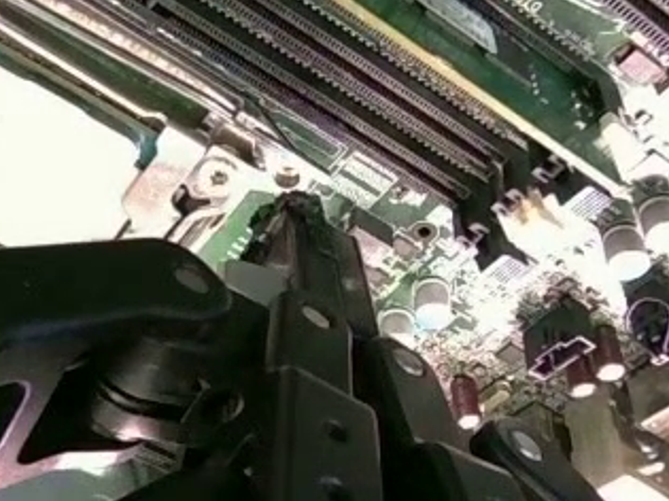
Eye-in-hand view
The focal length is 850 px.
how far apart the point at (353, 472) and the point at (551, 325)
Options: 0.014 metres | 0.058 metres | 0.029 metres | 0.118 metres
0.118 metres

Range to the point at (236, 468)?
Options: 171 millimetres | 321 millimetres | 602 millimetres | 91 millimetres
91 millimetres

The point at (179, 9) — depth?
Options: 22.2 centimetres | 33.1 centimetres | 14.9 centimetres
14.9 centimetres

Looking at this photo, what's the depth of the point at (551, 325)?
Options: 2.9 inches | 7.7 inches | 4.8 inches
7.7 inches

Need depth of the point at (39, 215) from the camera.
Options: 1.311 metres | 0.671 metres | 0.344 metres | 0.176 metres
0.176 metres

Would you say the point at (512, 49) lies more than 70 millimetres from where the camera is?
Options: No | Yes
Yes

